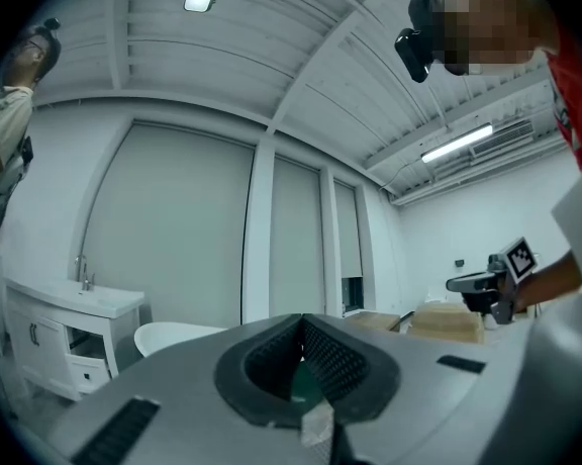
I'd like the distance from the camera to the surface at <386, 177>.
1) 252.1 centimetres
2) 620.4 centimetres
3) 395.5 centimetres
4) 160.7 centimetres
1)

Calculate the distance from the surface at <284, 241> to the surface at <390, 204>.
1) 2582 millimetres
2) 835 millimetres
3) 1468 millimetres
1)

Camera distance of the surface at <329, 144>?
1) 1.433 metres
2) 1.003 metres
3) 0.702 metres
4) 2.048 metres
4)

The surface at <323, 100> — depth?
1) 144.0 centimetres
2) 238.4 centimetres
1)

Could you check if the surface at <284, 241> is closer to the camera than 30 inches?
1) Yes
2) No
2)

